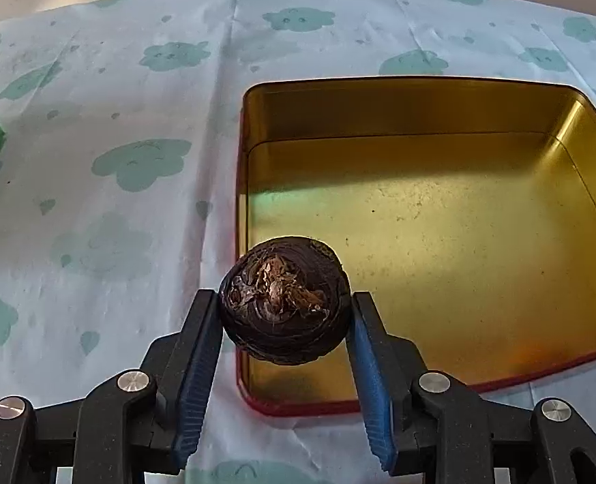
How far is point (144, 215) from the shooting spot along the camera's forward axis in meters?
0.239

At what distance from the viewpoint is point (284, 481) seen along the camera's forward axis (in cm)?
16.5

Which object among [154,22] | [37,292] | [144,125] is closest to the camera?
[37,292]

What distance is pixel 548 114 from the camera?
0.821ft

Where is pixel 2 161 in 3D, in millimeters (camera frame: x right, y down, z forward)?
(-230, -56, 264)

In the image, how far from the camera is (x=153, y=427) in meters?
0.069

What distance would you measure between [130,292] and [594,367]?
259 millimetres

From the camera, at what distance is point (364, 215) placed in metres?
0.239

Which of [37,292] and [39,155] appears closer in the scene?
[37,292]

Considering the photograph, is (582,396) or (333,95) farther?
(333,95)

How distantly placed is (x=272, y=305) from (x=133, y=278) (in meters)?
0.138

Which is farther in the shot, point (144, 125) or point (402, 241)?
point (144, 125)

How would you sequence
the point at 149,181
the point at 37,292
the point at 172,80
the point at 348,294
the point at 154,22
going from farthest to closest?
the point at 154,22 > the point at 172,80 > the point at 149,181 > the point at 37,292 > the point at 348,294

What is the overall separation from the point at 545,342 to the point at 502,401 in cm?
4.2

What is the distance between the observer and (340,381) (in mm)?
190

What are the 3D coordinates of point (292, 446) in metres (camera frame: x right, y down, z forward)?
(-0.002, 0.093, 0.174)

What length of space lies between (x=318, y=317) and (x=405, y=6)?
385mm

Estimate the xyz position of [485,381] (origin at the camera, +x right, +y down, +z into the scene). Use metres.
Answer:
(0.093, 0.071, 0.187)

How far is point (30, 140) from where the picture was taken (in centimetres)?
27.6

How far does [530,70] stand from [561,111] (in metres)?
0.101

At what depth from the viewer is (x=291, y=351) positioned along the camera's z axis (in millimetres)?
110

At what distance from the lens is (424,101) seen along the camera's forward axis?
0.243m

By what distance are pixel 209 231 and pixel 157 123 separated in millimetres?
106
